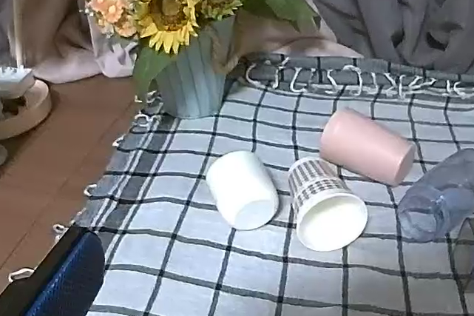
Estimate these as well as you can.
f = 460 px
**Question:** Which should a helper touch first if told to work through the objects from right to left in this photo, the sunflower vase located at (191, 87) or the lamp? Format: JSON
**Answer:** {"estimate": "the sunflower vase"}

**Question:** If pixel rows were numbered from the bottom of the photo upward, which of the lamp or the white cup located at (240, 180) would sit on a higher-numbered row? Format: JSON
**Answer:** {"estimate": "the lamp"}

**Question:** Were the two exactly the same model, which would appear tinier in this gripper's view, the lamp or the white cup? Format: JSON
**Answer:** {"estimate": "the lamp"}

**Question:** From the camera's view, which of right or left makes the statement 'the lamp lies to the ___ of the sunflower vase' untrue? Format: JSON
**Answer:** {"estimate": "right"}

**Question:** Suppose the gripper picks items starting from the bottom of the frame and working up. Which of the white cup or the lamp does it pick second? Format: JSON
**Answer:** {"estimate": "the lamp"}

